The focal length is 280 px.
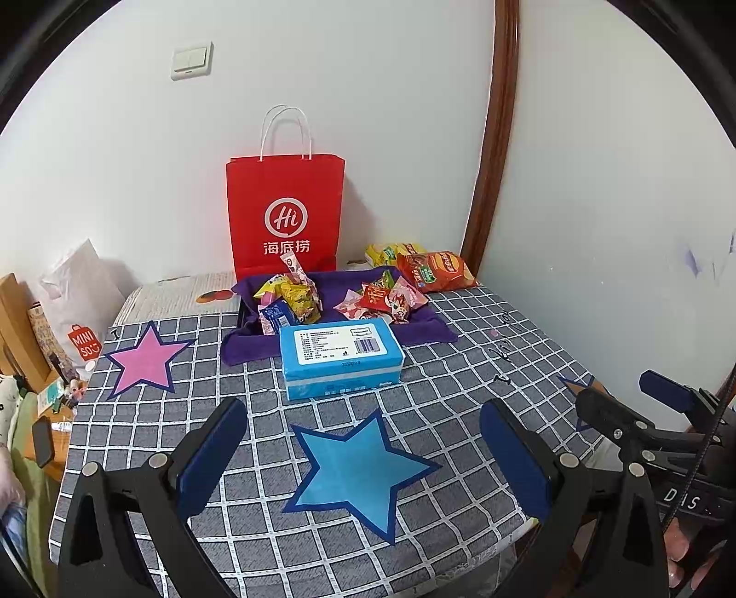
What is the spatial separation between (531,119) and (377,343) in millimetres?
742

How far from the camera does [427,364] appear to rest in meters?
0.436

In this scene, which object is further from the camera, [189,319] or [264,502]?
[189,319]

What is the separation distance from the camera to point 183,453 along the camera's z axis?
6.8 cm

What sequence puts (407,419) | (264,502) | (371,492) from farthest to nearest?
(407,419)
(371,492)
(264,502)

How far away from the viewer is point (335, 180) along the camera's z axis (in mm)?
498

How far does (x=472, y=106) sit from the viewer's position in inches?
22.98

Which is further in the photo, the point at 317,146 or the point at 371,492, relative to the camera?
the point at 317,146

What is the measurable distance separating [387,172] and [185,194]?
49.0 cm

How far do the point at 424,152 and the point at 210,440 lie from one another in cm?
77.0

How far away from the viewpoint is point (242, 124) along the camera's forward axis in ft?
1.482

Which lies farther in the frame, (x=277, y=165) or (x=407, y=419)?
(x=277, y=165)

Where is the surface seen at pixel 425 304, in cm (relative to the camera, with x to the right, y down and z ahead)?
(11.3, -2.9, 51.0)

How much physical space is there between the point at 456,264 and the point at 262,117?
56.4 centimetres

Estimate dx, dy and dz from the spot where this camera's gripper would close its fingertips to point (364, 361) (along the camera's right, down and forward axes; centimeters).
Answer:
(0.0, 1.7, 22.2)

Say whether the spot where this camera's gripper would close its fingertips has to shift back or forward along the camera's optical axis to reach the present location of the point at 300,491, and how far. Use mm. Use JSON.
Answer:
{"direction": "forward", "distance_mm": 116}

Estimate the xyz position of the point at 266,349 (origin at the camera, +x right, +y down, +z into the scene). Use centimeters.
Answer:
(-14.5, 4.3, 40.2)

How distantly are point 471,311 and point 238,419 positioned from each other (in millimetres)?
567

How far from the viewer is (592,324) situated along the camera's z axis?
520 millimetres

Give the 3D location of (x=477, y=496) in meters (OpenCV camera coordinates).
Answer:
(0.127, 0.198, 0.255)

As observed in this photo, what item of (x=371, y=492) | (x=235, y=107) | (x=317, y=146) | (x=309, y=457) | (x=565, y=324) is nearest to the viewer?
(x=371, y=492)

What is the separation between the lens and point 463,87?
540 mm

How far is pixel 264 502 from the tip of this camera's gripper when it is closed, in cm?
20.4

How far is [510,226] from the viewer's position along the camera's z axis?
0.717 m

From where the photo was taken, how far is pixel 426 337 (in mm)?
477

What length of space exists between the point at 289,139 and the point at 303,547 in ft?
2.277

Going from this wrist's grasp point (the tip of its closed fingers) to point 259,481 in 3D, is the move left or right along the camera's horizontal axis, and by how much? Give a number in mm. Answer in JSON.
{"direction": "left", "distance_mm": 110}
